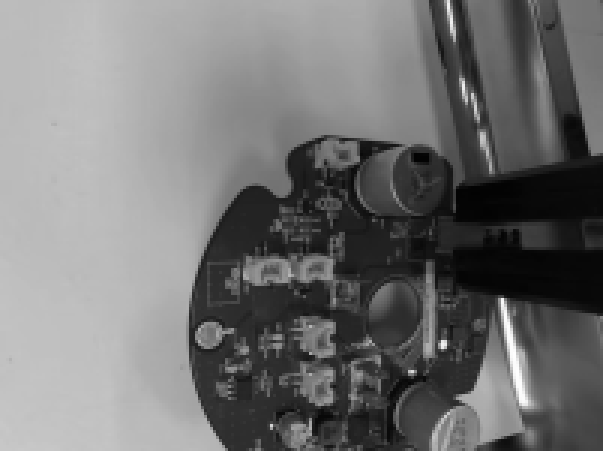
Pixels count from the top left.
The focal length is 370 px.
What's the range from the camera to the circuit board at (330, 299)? Approximately 9.9 centimeters
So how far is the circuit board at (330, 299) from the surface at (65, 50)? Approximately 9.9 centimeters
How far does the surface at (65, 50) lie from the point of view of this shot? Approximately 10.0 centimeters
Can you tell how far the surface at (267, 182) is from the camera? Approximately 11.3 centimeters
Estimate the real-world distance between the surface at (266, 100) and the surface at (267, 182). Approximately 2.7 centimeters
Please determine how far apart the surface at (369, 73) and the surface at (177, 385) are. Approximately 11.9 centimeters
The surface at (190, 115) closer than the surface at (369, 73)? Yes
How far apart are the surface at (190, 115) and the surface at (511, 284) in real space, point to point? Approximately 9.6 centimeters
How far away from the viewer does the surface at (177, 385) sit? Approximately 9.7 centimeters
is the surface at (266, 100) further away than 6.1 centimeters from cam Yes
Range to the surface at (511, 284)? Approximately 8.4 centimeters
